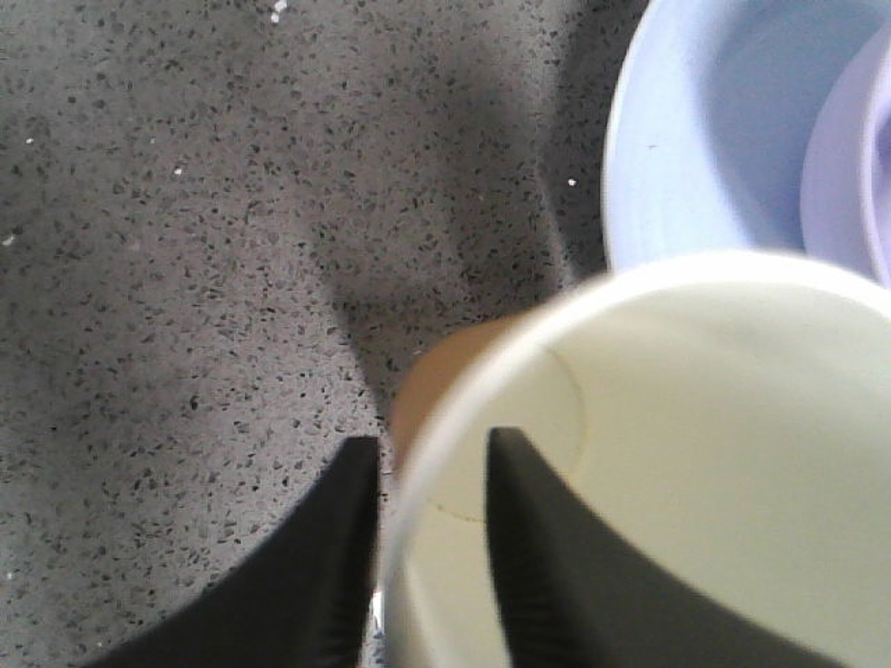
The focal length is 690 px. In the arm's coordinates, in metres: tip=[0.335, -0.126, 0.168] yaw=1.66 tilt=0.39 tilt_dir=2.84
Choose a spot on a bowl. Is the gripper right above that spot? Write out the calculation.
Bowl: pixel (845, 180)
Where the gripper would land: (380, 400)
Error right in the picture: about 0.110 m
Error up in the picture: about 0.062 m
Picture right, in the arm's axes = (cos(yaw), sin(yaw)) = (cos(1.66), sin(1.66)) = (-0.089, 0.996)
Picture up, in the arm's axes = (-sin(yaw), cos(yaw)) = (-0.996, -0.089)
Move = error right * picture right + error up * picture up = 0.110 * (-0.089, 0.996) + 0.062 * (-0.996, -0.089) = (-0.072, 0.104) m
Target = tip + move = (0.335, -0.126) + (-0.072, 0.104) = (0.263, -0.022) m
Distance to move = sqrt((-0.072)^2 + 0.104^2) = 0.126 m
Lined up (within 0.02 m)? 0.126 >= 0.02, so no
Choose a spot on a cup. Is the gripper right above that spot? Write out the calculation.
Cup: pixel (703, 395)
Where the gripper would land: (380, 400)
Error right in the picture: about 0.057 m
Error up in the picture: about 0.013 m
Picture right, in the arm's axes = (cos(yaw), sin(yaw)) = (cos(1.66), sin(1.66)) = (-0.089, 0.996)
Picture up, in the arm's axes = (-sin(yaw), cos(yaw)) = (-0.996, -0.089)
Move = error right * picture right + error up * picture up = 0.057 * (-0.089, 0.996) + 0.013 * (-0.996, -0.089) = (-0.018, 0.056) m
Target = tip + move = (0.335, -0.126) + (-0.018, 0.056) = (0.317, -0.070) m
Distance to move = sqrt((-0.018)^2 + 0.056^2) = 0.059 m
Lined up (within 0.02 m)? 0.059 >= 0.02, so no
